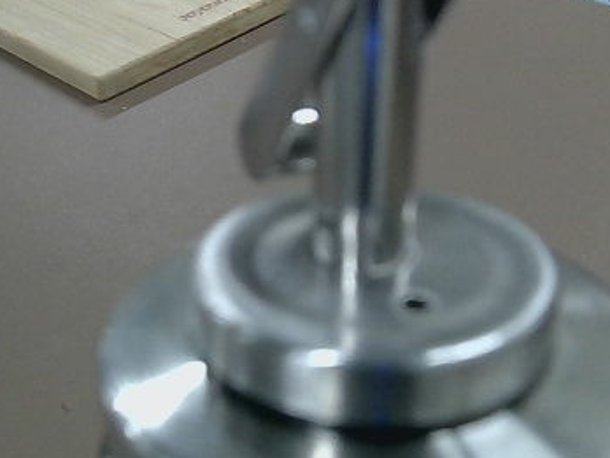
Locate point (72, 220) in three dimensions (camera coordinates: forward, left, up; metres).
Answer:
(0.400, 0.116, 0.004)

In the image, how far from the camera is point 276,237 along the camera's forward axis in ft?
0.633

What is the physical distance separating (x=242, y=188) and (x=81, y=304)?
0.106m

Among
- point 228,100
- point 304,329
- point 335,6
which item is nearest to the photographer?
point 335,6

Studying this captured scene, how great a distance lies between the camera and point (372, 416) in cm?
16.4

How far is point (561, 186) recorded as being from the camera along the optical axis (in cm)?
39.7

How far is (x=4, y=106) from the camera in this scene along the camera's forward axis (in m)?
0.500

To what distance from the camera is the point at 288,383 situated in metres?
0.166

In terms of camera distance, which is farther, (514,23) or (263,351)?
(514,23)

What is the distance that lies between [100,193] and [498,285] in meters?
0.281

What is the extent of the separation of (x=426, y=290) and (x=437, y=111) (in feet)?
0.975

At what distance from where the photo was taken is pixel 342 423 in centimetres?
16.6

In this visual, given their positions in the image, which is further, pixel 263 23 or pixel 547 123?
pixel 263 23

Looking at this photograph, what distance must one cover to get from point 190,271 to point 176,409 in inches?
1.59

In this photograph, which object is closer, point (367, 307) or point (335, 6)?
point (335, 6)

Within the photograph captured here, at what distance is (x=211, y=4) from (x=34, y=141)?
16.7 centimetres

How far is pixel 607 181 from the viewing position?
0.398 m

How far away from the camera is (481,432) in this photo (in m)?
0.172

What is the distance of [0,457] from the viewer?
28.8 centimetres

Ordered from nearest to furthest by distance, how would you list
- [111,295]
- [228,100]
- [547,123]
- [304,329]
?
1. [304,329]
2. [111,295]
3. [547,123]
4. [228,100]

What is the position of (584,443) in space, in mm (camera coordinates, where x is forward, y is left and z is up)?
(179, -61, -47)

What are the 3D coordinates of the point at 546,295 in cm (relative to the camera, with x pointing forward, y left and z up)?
(17.8, -5.2, -1.5)

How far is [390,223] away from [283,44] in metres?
0.042
